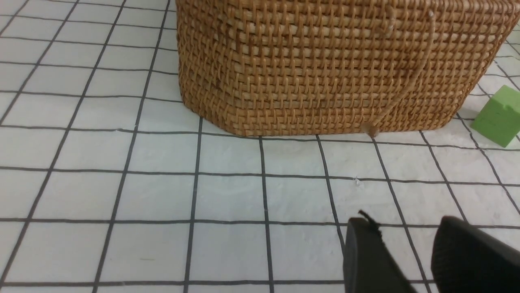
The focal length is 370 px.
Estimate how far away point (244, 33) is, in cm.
22.6
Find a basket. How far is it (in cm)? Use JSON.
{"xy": [332, 65], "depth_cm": 25.2}
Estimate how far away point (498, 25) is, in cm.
25.2
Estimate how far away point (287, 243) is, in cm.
22.6
